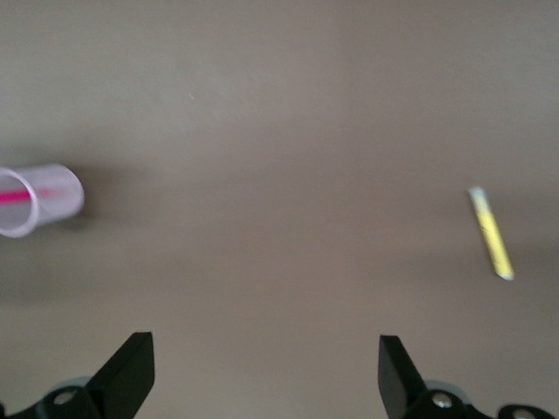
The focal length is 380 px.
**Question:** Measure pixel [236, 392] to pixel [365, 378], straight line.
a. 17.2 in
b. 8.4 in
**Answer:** b

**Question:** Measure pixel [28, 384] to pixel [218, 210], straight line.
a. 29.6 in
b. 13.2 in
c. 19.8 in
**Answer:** c

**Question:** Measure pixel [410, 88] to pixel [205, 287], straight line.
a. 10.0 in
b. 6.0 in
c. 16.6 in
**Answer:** c

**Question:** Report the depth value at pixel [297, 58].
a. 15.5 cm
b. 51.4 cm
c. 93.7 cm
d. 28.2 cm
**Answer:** b

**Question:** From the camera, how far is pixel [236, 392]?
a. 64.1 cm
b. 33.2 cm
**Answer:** a

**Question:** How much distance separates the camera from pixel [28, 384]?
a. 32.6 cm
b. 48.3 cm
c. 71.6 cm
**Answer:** c

